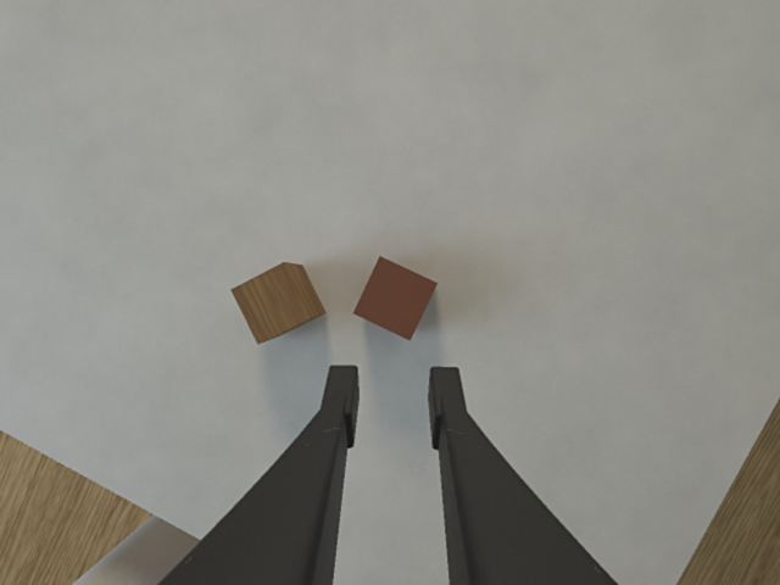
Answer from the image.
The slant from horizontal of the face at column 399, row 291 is 0 deg.
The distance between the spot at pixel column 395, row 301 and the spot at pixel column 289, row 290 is 56 mm.
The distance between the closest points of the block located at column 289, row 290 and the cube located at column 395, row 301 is 22 mm.
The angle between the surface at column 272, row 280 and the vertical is 90 deg.
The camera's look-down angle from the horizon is 86 deg.
